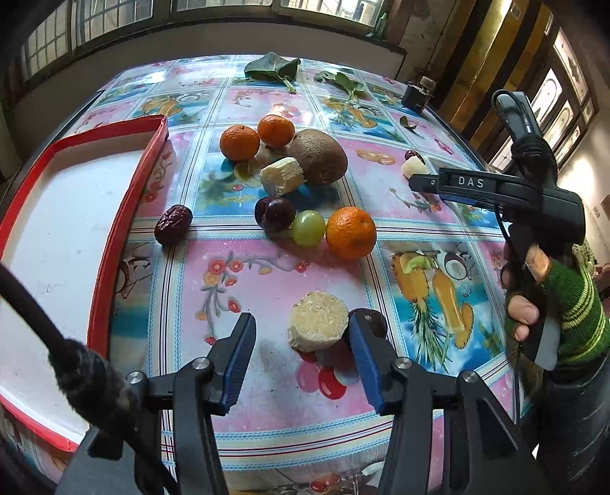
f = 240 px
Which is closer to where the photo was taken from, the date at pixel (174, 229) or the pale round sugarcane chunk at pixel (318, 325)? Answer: pale round sugarcane chunk
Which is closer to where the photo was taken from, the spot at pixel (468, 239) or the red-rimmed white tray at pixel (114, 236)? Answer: red-rimmed white tray at pixel (114, 236)
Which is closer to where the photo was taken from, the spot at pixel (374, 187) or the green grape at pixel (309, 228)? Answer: green grape at pixel (309, 228)
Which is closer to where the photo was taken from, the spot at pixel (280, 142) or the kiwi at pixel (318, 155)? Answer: kiwi at pixel (318, 155)
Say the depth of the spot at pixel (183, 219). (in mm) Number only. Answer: 143
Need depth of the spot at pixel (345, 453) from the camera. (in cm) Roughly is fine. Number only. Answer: 10
